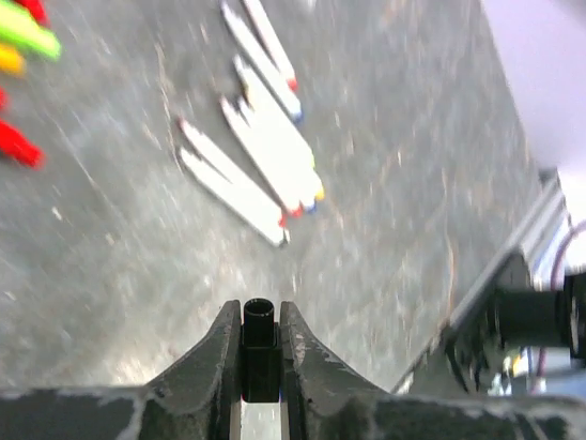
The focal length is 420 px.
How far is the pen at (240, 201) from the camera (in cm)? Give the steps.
Physical span ≈ 8.8 cm
Opposite edges: (180, 149), (287, 241)
Span in the image = √((287 − 180)² + (241 − 149)²) = 141 px
Distance from the camera = focal length × physical span / span in the image = 420 × 8.8 / 141 = 26.2 cm
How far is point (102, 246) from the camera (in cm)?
20.0
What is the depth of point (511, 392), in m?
0.431
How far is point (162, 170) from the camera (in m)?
0.224
